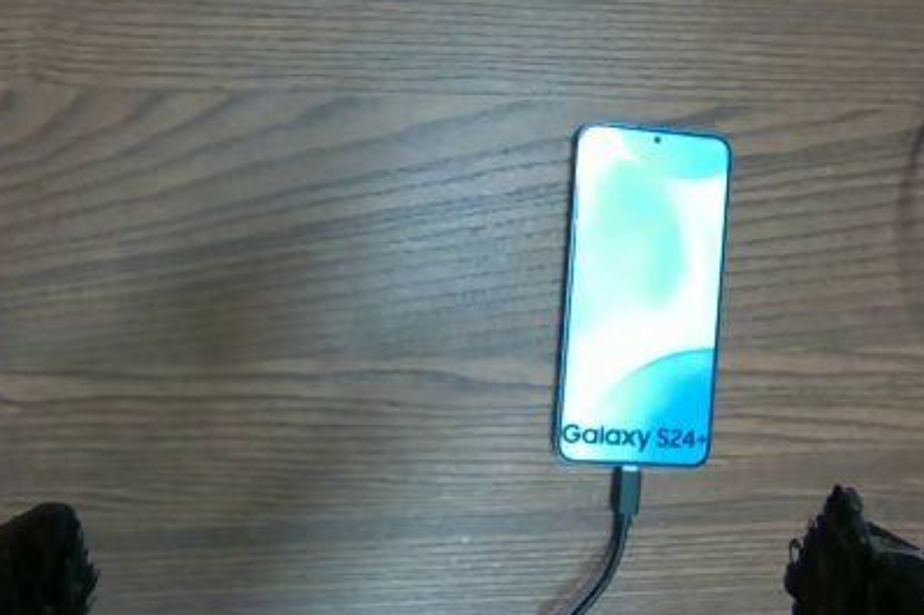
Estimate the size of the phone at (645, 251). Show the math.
Physical span ≈ 15.6 cm
Edges: (631, 464), (654, 131)
Apparent span = √((654 - 631)² + (464 - 131)²) = 334 px
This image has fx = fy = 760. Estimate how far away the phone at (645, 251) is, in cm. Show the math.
Distance = focal length × physical span / apparent span = 760 × 15.6 / 334 = 35.5 cm
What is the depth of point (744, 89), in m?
0.368
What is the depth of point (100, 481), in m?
0.327
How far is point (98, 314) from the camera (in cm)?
32.6
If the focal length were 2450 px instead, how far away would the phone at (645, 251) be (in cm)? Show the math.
Distance = focal length × physical span / apparent span = 2450 × 15.6 / 334 = 114.4 cm
